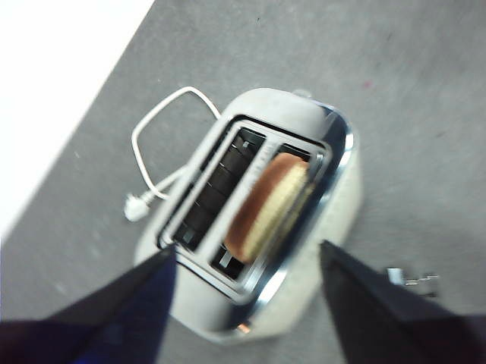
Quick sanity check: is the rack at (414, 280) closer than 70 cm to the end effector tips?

yes

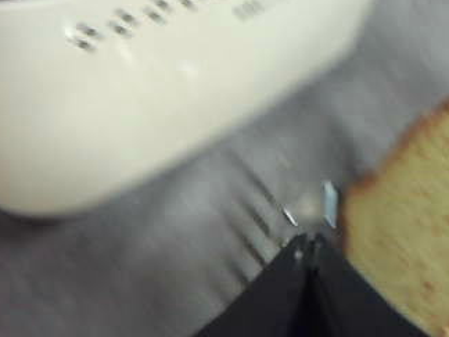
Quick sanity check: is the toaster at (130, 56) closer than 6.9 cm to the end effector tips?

no

